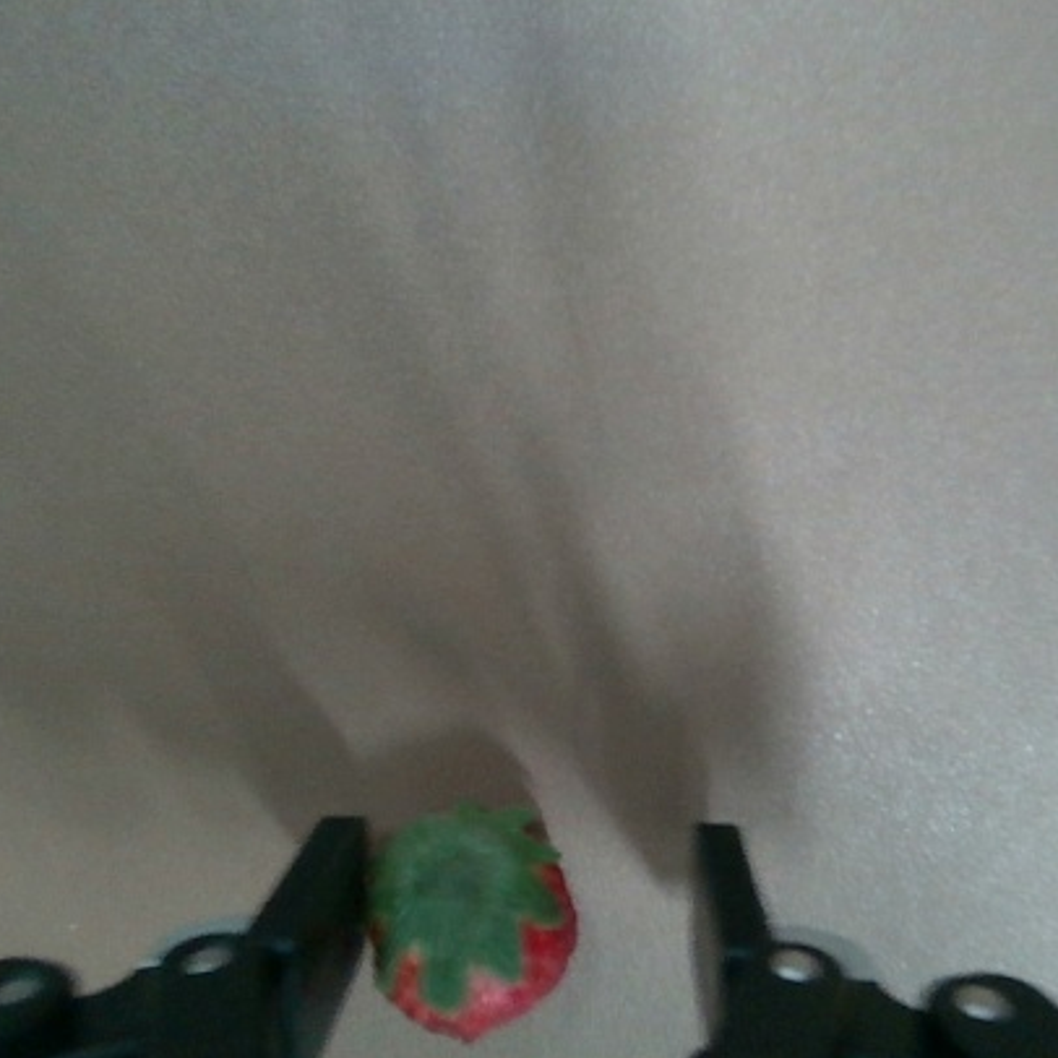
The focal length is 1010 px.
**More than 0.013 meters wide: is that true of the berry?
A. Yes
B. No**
A

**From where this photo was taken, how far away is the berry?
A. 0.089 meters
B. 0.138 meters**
B

